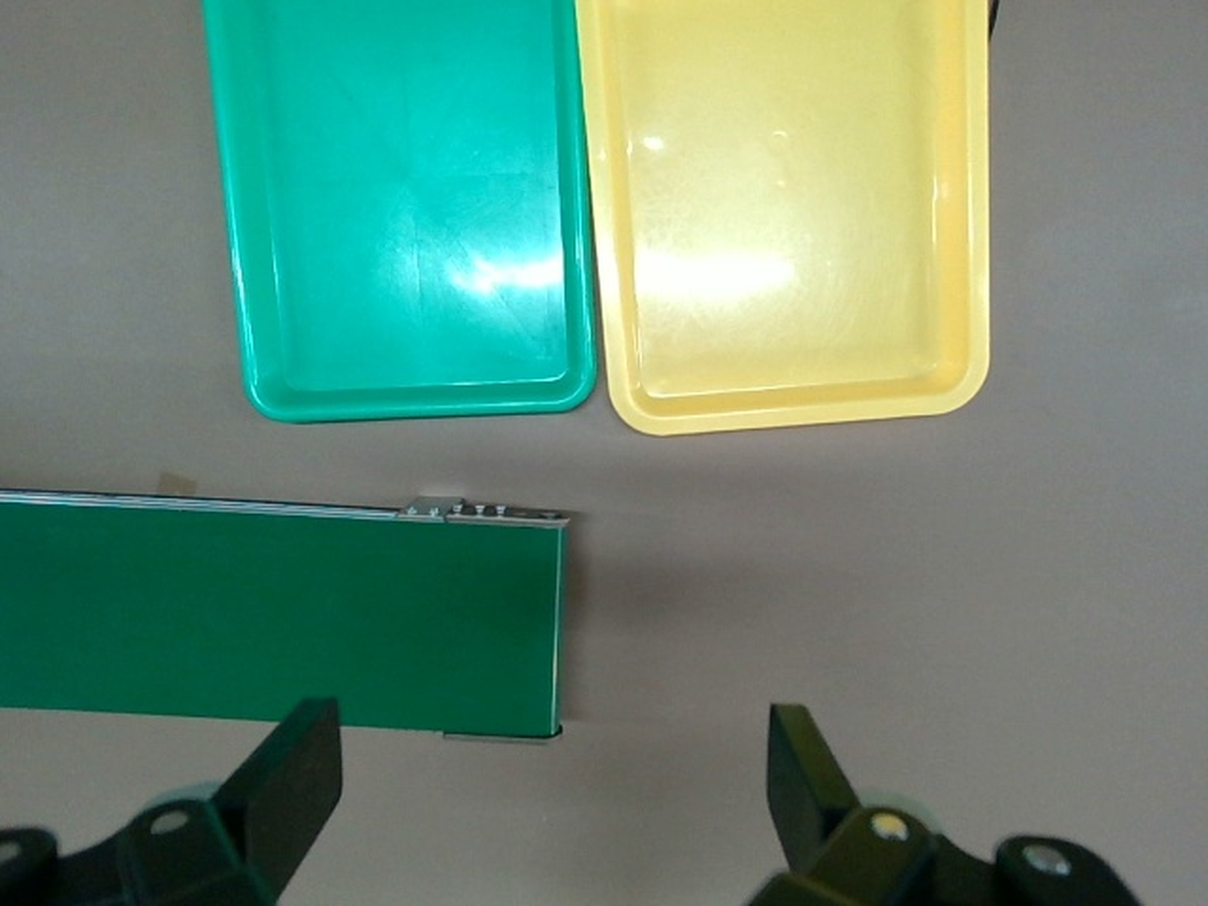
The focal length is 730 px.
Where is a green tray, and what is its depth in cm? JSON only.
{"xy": [401, 136], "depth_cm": 51.5}
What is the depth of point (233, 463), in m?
0.554
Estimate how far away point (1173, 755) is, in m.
0.567
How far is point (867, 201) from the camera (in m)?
0.513
